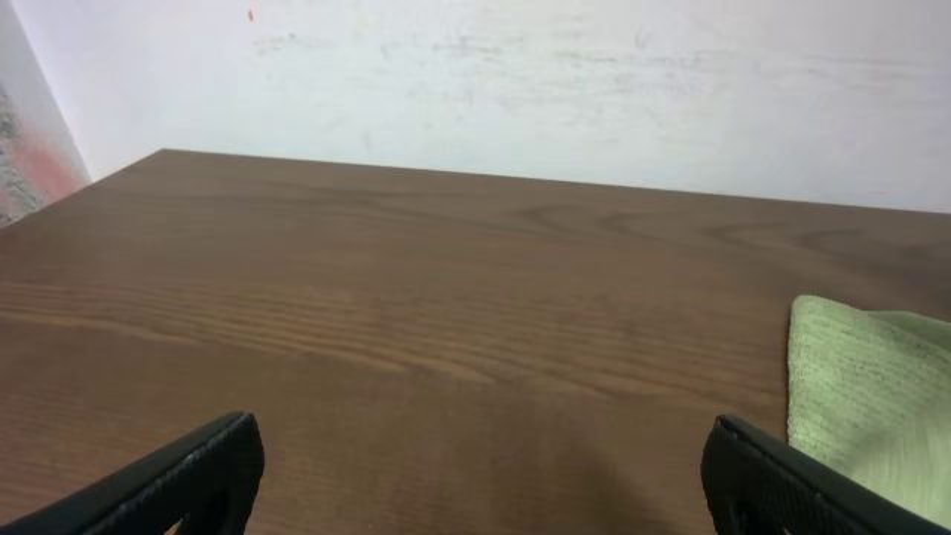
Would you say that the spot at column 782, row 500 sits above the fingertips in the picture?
no
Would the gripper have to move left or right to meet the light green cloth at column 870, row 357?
right
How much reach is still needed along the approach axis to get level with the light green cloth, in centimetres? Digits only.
21.5
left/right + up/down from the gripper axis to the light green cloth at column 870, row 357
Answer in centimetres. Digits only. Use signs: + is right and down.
(28.6, 14.0)
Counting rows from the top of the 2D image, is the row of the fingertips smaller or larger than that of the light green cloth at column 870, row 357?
larger
